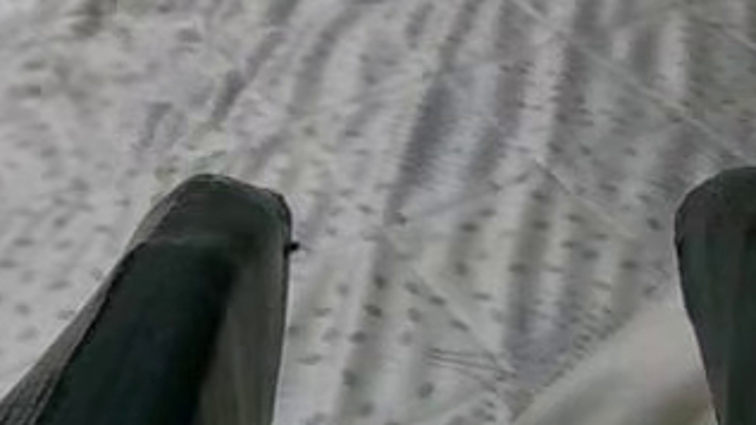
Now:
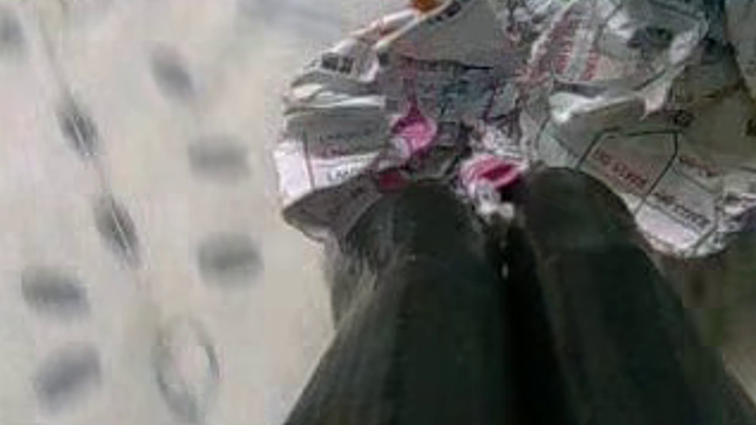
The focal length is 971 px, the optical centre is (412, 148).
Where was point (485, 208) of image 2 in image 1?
out of view
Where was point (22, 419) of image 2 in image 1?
out of view
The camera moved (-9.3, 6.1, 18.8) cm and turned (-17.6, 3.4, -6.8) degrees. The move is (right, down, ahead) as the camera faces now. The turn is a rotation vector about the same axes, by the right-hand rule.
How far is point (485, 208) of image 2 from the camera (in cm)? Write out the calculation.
Match in image 1: out of view, so can't triangulate
Depth ≈ 10.6 cm
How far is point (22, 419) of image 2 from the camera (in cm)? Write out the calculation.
Match in image 1: out of view, so can't triangulate
Depth ≈ 11.7 cm
